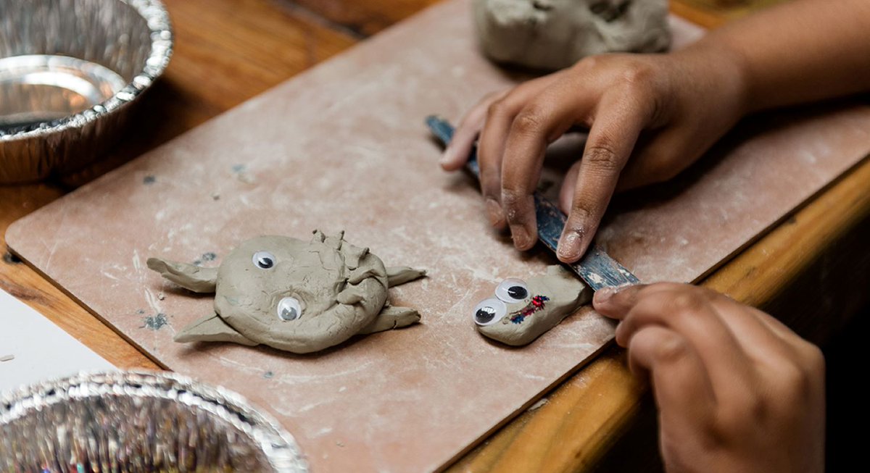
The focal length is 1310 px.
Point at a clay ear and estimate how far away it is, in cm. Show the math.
Position in the image: (212, 332)
Edge pixels: (175, 334), (258, 343)
Apparent size = sqrt((258 - 175)**2 + (343 - 334)**2) = 83 px
Actual size ~ 3.4 cm
Depth = focal length * actual size / apparent size = 1310 * 3.4 / 83 = 53.7 cm
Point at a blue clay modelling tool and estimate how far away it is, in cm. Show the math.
Position in the image: (552, 227)
Edge pixels: (426, 117), (621, 285)
Apparent size = sqrt((621 - 426)**2 + (285 - 117)**2) = 257 px
Actual size ~ 11.2 cm
Depth = focal length * actual size / apparent size = 1310 * 11.2 / 257 = 57.1 cm
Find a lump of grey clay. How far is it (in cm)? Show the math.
Position in the image: (294, 293)
Edge pixels: (151, 267), (425, 272)
Apparent size = sqrt((425 - 151)**2 + (272 - 267)**2) = 274 px
Actual size ~ 11.2 cm
Depth = focal length * actual size / apparent size = 1310 * 11.2 / 274 = 53.5 cm
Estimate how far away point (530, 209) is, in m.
0.58
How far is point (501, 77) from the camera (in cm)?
70.0
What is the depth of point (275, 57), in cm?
71.1
